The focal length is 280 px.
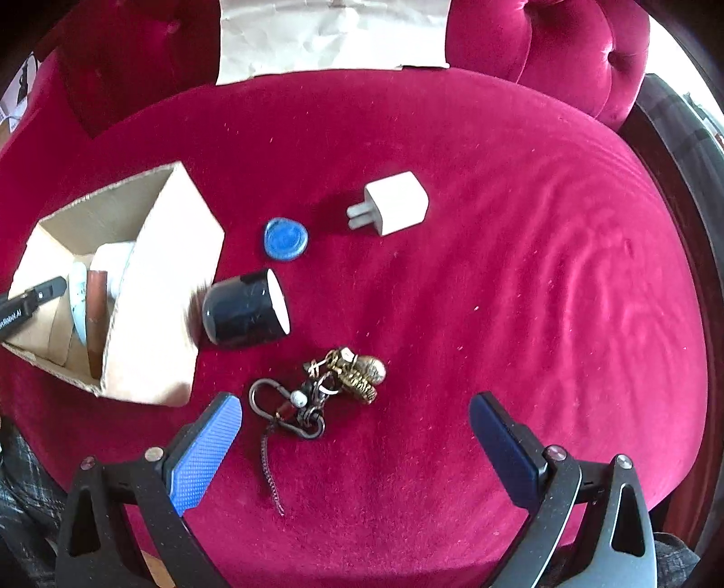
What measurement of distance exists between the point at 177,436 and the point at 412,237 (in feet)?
0.519

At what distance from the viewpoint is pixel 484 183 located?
17.7cm

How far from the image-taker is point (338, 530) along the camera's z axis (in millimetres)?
118

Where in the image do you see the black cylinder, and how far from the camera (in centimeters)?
(245, 312), 11.9 centimeters

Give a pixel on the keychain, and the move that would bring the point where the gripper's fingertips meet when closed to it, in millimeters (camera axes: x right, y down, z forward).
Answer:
[326, 389], offset (-17, 1, 6)

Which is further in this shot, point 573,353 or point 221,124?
point 221,124

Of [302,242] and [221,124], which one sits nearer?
[302,242]

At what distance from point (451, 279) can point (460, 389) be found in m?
0.064

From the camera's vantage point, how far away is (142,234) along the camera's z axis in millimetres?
88

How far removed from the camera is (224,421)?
0.093 m

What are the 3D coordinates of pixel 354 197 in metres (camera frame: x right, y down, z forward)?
(-0.002, -0.078, 0.173)

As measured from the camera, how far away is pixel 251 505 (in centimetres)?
12.1

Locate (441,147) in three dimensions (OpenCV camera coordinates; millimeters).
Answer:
(68, -135, 187)

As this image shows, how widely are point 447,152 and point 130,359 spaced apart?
242mm

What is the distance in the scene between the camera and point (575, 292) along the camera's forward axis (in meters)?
0.156

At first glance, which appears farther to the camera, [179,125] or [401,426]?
[179,125]

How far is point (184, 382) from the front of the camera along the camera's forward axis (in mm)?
126

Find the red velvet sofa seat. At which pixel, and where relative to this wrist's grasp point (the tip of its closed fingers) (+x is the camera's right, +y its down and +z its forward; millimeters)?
(498, 226), offset (96, -97, 37)

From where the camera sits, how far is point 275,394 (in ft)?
0.455

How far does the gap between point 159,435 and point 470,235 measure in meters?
0.236
